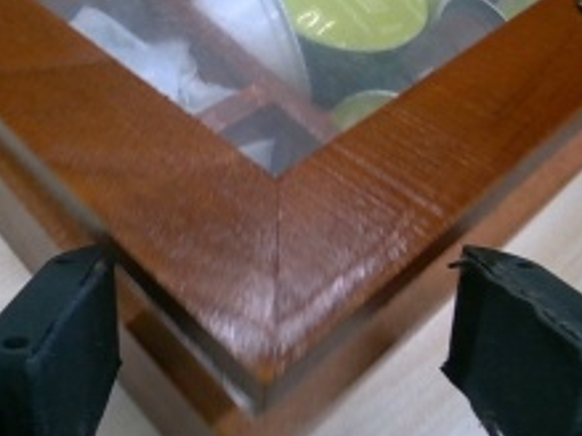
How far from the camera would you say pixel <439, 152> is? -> 0.099 m
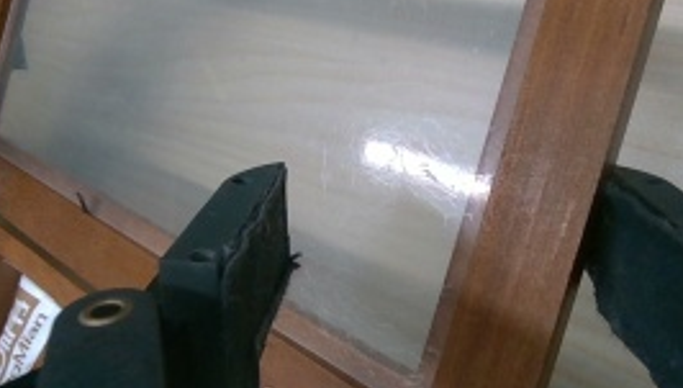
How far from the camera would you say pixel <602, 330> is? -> 0.144 m
